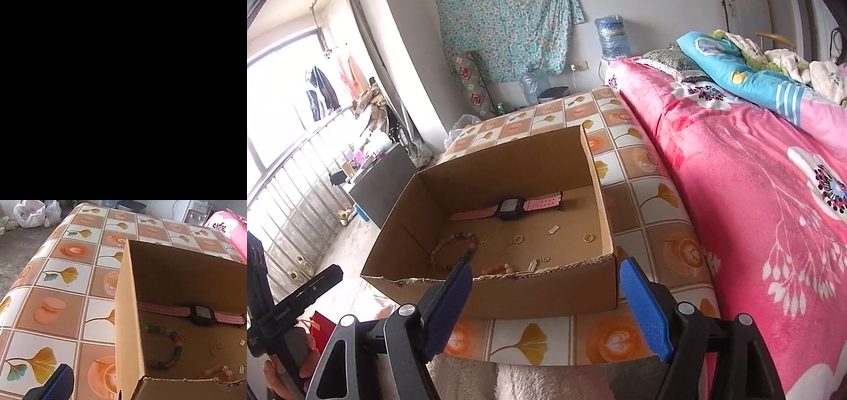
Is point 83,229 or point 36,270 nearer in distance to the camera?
point 36,270

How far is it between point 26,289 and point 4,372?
0.520 feet

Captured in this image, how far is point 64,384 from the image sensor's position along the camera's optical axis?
3.96 inches

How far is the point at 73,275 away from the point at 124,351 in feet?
0.75

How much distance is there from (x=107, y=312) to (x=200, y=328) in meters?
0.16

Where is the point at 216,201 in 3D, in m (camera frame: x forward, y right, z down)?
(1.997, 0.952, -1.076)

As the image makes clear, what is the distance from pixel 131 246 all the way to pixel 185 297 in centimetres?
13.6

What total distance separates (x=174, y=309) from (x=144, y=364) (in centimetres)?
23.5

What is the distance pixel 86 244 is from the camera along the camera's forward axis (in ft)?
1.64

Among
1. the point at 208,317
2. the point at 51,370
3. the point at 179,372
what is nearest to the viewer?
the point at 51,370

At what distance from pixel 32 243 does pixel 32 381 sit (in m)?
1.33

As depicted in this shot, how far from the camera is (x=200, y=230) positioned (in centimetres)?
74.2

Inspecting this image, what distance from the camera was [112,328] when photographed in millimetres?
322

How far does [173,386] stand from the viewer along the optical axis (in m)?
0.15

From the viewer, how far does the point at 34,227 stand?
60.91 inches

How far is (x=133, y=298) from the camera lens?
199 millimetres

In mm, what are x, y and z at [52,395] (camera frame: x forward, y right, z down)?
(88, -33, 42)

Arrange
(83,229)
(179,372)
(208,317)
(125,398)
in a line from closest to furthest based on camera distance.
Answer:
1. (125,398)
2. (179,372)
3. (208,317)
4. (83,229)

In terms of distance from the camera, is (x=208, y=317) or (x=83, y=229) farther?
(x=83, y=229)

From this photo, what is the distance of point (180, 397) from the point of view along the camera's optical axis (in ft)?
0.54

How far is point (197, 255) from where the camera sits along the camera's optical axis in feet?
1.06

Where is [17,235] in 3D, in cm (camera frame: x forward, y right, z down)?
(141.8, -79.2, -46.1)

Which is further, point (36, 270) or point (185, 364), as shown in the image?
point (36, 270)
